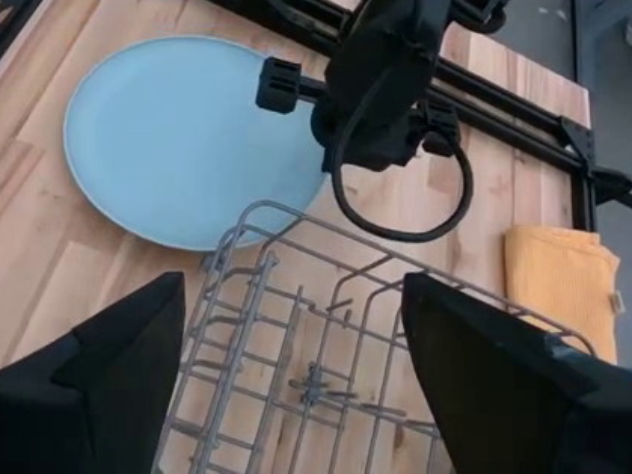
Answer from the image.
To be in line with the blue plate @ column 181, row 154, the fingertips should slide eight centimetres to the left.
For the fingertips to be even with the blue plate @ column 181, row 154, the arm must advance thirty-nine centimetres.
